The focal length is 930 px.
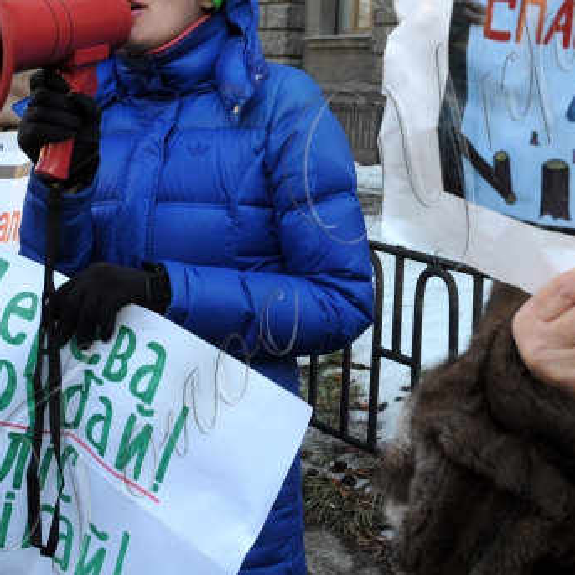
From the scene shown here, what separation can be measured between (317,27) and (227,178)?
12668 millimetres

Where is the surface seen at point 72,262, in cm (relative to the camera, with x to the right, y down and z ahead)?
(-40, -5, 177)

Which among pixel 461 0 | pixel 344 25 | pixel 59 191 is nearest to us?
pixel 461 0

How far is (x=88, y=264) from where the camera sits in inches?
71.6

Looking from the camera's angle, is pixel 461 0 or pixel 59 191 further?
pixel 59 191

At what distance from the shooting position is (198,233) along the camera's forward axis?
5.57ft

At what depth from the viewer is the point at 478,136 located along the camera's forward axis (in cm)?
102

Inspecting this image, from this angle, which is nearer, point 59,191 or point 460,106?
point 460,106

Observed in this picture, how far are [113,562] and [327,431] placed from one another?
113 inches

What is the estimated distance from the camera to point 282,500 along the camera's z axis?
5.98ft

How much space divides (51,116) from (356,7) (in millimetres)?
12524

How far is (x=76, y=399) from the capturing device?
1.61 metres

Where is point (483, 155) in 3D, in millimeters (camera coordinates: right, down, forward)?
(220, -148, 1022)

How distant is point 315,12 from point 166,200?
1270 centimetres

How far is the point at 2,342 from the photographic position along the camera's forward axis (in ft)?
5.51

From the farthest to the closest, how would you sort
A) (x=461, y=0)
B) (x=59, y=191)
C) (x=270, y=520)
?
(x=270, y=520)
(x=59, y=191)
(x=461, y=0)

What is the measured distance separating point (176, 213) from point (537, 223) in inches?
33.3

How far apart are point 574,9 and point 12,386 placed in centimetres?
117

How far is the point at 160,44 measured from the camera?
1.66 meters

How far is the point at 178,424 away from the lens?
60.6 inches

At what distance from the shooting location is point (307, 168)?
5.44 ft

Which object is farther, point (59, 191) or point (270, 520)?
point (270, 520)

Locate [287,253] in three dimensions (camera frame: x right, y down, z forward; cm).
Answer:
(0, -6, 170)
